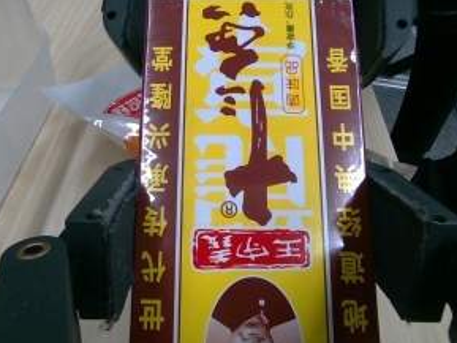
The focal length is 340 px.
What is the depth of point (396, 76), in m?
1.492
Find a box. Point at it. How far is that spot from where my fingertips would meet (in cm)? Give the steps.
Where the fingertips would meet: pixel (246, 184), depth ≈ 11.4 cm
Box: pixel (255, 280), depth ≈ 7.4 cm
Ahead = object depth - fingertip depth = 7.4 - 11.4 = -4.0 cm
Right of the fingertips ≈ -0.1 cm
Down from the fingertips ≈ 1.8 cm
Distance = √(ahead² + right² + down²) = √((-4.0)² + (-0.1)² + 1.8²) = 4.4 cm
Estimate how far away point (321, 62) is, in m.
0.085
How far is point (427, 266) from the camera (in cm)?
6.3
